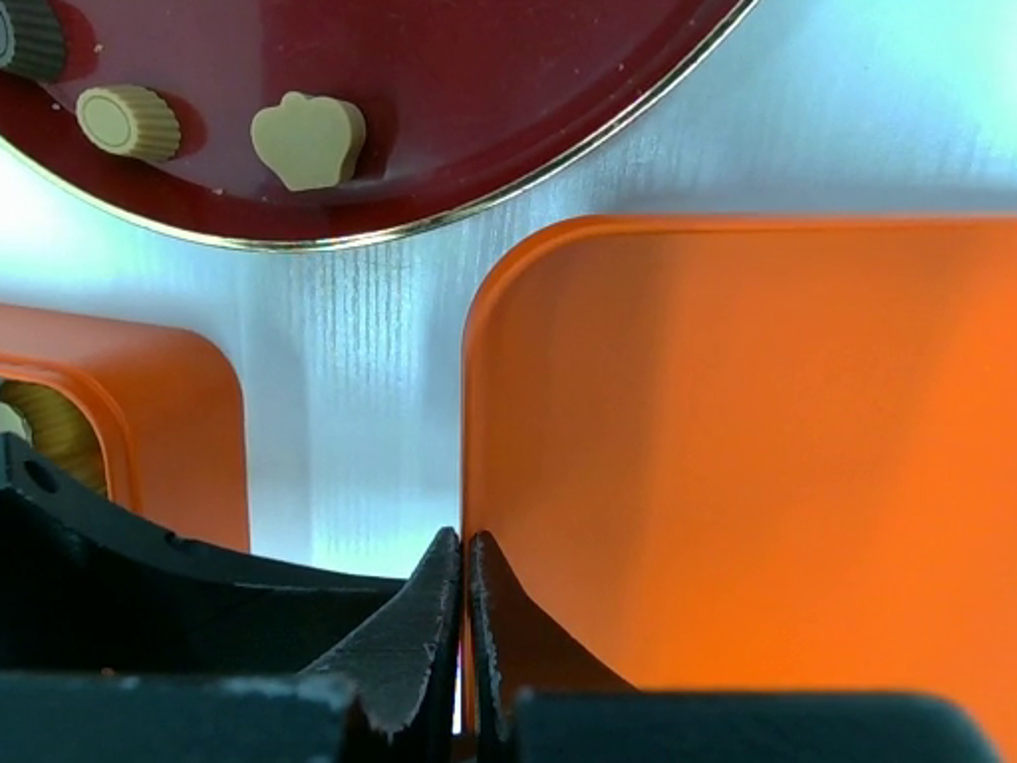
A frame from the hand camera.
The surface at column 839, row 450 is 3 centimeters above the table.
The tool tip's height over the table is 8 centimeters.
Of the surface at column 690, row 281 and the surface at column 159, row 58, the surface at column 690, row 281 is higher.
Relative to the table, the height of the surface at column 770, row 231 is 4 centimeters.
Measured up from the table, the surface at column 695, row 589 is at 4 centimeters.
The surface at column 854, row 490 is 3 centimeters above the table.
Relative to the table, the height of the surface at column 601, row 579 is 5 centimeters.
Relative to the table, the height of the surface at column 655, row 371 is 5 centimeters.
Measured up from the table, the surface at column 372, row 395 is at 0 centimeters.
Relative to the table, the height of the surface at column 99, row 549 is 11 centimeters.
